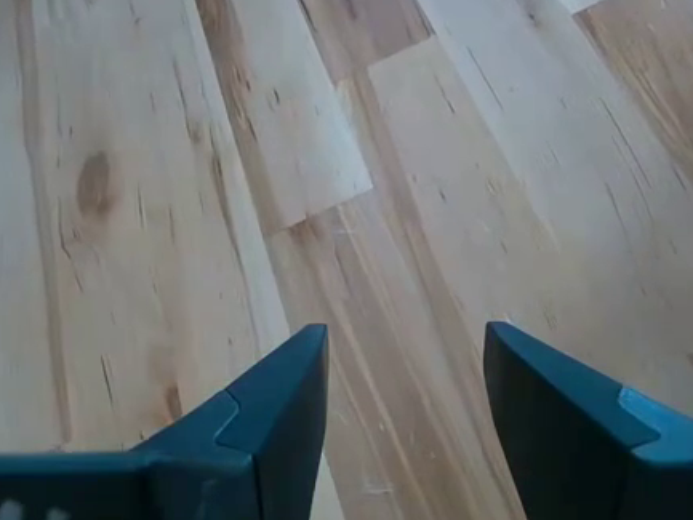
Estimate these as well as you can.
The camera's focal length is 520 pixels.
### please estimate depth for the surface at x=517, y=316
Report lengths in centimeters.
Approx. 15.3 cm.

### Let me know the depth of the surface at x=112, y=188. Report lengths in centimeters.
Approx. 21.7 cm.

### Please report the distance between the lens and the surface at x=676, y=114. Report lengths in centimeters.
Approx. 15.8 cm.

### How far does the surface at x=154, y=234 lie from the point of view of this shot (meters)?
Approx. 0.203 m.

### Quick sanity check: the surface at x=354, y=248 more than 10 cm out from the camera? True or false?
True.

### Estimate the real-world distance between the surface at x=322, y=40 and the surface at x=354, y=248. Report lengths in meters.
Approx. 0.093 m.

